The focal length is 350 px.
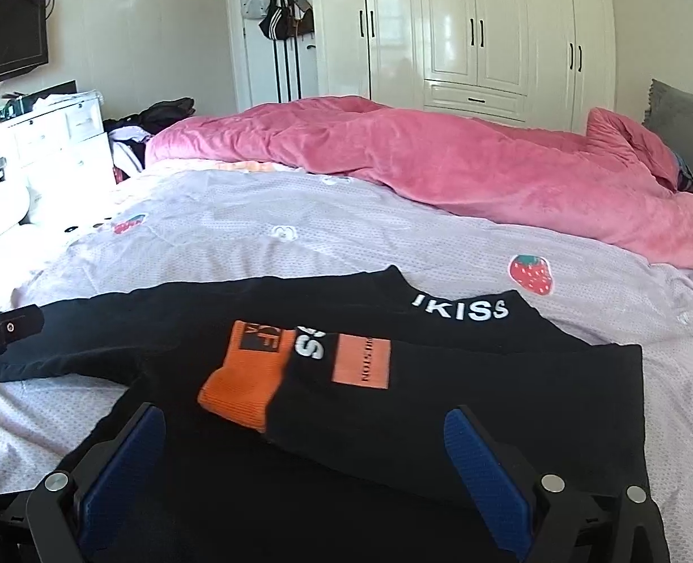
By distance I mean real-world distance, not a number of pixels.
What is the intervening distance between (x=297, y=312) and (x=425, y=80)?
2573mm

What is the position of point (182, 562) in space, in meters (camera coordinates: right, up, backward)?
(-0.080, -0.143, -0.119)

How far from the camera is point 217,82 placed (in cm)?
272.5

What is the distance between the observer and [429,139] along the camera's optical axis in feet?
1.821

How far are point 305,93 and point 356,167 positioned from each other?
9.512 feet

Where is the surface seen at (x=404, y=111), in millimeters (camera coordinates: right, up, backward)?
(117, 324, -604)

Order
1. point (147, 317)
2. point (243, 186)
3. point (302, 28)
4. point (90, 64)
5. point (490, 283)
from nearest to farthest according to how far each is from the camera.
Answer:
1. point (147, 317)
2. point (490, 283)
3. point (243, 186)
4. point (90, 64)
5. point (302, 28)

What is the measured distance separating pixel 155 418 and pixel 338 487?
125 millimetres

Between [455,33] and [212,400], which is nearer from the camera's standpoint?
[212,400]

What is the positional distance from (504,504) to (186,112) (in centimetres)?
248.1

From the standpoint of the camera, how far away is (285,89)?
9.889ft

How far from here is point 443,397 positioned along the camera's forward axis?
0.232m

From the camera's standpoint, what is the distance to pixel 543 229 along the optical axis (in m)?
0.463

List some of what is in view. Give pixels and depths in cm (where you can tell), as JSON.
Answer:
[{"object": "white wardrobe", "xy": [477, 25]}, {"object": "rumpled pink duvet", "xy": [421, 155], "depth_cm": 55.6}]

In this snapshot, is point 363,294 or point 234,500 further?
point 363,294

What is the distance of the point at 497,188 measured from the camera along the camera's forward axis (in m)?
0.472

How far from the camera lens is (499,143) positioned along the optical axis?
20.25 inches

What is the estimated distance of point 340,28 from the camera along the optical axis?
2.114m
